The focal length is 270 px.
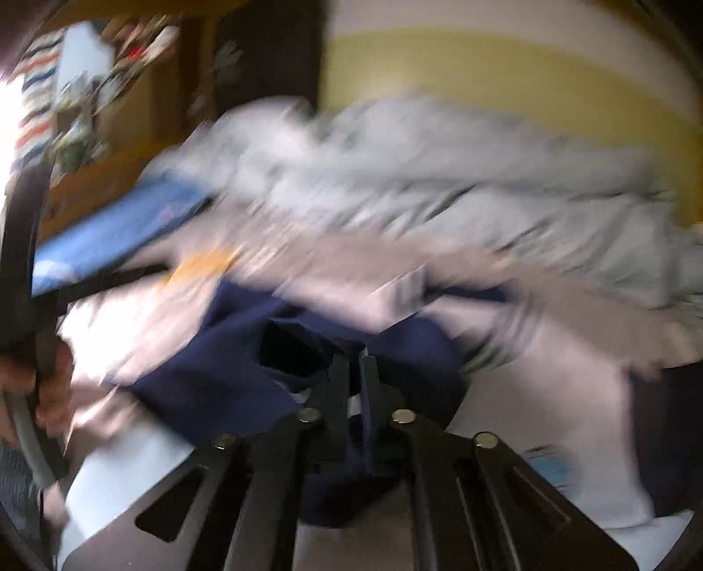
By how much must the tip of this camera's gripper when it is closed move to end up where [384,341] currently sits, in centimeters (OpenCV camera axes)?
(2.9, 0.5, 10.2)

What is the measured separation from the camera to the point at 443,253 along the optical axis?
0.401 metres

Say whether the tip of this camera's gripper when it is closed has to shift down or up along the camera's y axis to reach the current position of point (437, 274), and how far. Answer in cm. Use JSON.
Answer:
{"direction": "up", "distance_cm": 6.3}

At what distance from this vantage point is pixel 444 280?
1.150 feet

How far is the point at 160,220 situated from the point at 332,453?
0.701 meters

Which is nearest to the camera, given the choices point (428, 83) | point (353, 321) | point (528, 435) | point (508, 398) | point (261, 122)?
point (528, 435)

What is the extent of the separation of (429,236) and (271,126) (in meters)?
0.427

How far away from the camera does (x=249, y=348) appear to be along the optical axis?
23.8 centimetres

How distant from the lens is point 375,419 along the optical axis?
3.08 inches

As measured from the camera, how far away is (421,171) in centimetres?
40.7

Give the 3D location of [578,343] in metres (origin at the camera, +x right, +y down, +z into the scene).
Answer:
(0.268, 0.059, 0.229)

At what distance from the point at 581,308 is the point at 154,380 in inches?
20.54

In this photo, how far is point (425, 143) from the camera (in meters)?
0.394

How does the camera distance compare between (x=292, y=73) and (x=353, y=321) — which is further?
(x=292, y=73)

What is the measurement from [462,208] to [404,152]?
5.32 inches

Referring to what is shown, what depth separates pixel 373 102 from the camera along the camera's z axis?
458mm

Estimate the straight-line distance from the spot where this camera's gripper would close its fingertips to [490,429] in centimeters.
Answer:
13.6

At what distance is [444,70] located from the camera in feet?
1.806

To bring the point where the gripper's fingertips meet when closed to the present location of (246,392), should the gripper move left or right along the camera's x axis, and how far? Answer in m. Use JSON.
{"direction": "left", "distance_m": 0.088}

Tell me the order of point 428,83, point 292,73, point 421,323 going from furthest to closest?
1. point 292,73
2. point 428,83
3. point 421,323

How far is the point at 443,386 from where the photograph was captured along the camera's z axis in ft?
0.621

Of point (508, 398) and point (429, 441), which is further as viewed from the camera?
point (508, 398)

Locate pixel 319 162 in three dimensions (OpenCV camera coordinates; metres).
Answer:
(-0.058, -0.247, 0.464)

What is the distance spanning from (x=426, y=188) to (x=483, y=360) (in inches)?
12.29

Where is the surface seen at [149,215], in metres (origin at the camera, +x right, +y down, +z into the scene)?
(-0.494, -0.194, 0.510)

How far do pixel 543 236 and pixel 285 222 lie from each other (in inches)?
18.63
